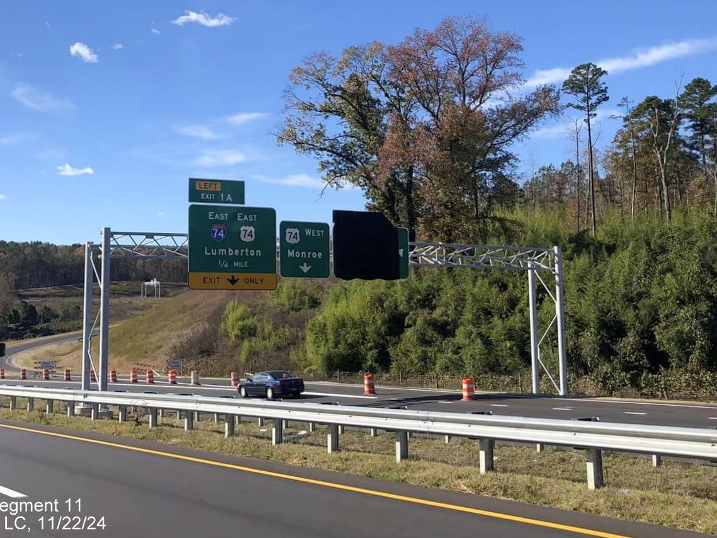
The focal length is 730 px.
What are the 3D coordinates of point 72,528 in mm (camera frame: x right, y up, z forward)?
(-2932, -2657, 7396)

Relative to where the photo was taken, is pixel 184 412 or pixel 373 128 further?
pixel 373 128

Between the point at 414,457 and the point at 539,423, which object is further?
the point at 414,457

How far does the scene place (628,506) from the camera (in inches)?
322

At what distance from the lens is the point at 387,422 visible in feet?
39.4

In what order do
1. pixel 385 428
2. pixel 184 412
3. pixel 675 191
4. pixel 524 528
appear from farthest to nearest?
pixel 675 191, pixel 184 412, pixel 385 428, pixel 524 528

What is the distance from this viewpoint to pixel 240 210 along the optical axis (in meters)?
25.4

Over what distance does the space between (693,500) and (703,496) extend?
35.9 inches

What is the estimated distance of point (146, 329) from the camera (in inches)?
3047

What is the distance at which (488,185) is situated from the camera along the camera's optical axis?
4482 centimetres

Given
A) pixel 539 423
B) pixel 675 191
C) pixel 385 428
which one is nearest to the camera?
pixel 539 423

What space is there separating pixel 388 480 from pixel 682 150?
187 feet

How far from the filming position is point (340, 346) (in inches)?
1839

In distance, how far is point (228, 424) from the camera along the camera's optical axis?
1572cm

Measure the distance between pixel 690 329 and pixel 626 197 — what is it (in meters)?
39.2

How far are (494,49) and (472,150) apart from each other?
252 inches

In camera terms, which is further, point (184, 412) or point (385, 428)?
point (184, 412)

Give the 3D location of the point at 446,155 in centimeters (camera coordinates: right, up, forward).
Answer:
(477, 619, 3970)

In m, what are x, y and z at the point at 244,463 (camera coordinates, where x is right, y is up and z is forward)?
(-1.91, -3.25, 12.14)

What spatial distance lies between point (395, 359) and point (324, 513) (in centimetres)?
3553

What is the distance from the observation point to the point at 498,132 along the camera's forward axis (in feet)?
144

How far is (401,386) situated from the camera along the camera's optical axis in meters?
39.9

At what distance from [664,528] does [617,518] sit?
558 millimetres
